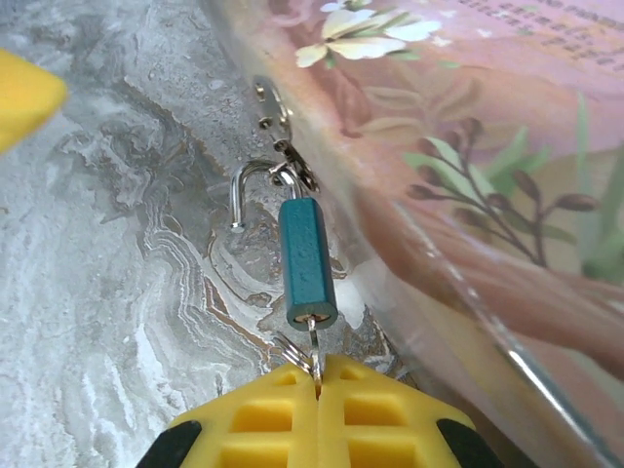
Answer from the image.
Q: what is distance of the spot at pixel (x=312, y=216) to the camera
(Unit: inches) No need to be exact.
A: Depth: 3 inches.
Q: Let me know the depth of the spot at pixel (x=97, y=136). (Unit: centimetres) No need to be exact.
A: Maybe 24 centimetres.
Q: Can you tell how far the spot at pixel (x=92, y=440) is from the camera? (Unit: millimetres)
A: I'd say 132 millimetres.
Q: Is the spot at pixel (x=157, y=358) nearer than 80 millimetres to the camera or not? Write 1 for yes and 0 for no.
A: 0
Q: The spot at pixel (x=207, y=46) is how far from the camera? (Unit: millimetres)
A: 284 millimetres, roughly.
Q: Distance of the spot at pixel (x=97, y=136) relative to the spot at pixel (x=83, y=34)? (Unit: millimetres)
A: 176 millimetres or so.
